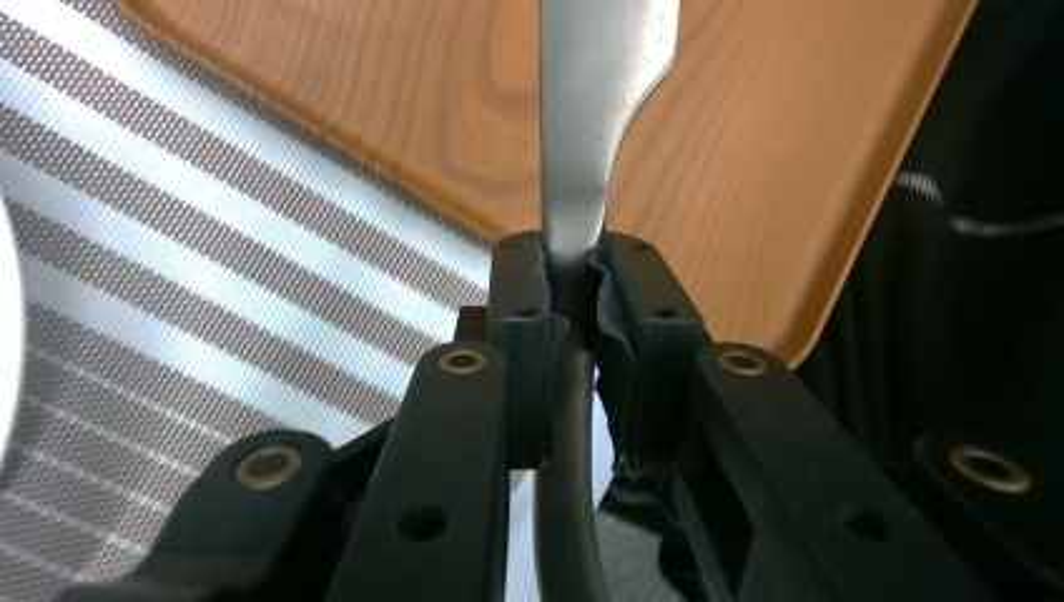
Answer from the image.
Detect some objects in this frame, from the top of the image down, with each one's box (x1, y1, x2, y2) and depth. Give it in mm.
1. brown wooden tray: [115, 0, 974, 364], 213 mm
2. black cloth: [801, 0, 1064, 474], 278 mm
3. white plate: [0, 196, 25, 464], 128 mm

